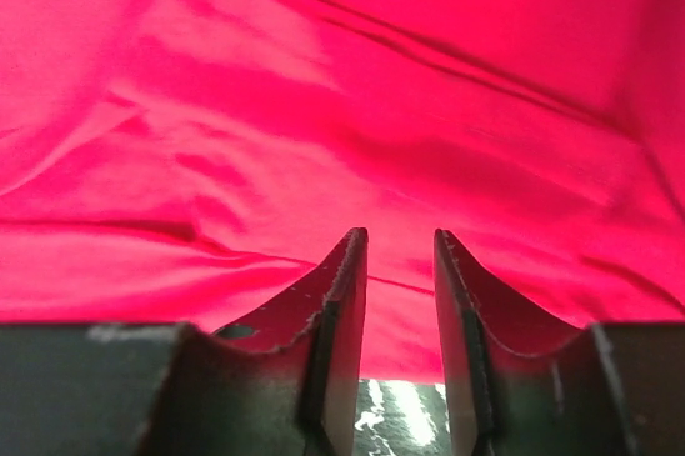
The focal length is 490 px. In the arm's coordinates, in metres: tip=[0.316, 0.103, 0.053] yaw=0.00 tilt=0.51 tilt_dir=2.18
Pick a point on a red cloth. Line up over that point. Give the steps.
Red cloth: at (259, 65)
Spot straight below the gripper: (429, 189)
Gap right in the image: about -0.063 m
Gap up in the image: about 0.042 m
Image right, in the arm's axes = (cos(yaw), sin(yaw)) = (cos(0.00), sin(0.00)) = (1.000, 0.000)
Image up, in the arm's axes = (-sin(yaw), cos(yaw)) = (0.000, 1.000)
Move = gap right * image right + gap up * image up = -0.063 * (1.000, 0.000) + 0.042 * (0.000, 1.000) = (-0.063, 0.042) m
Target = tip + move = (0.316, 0.103) + (-0.063, 0.042) = (0.253, 0.145) m
Length of the move = sqrt((-0.063)^2 + 0.042^2) = 0.076 m
Already lined up (within 0.02 m)? 0.076 >= 0.02, so no
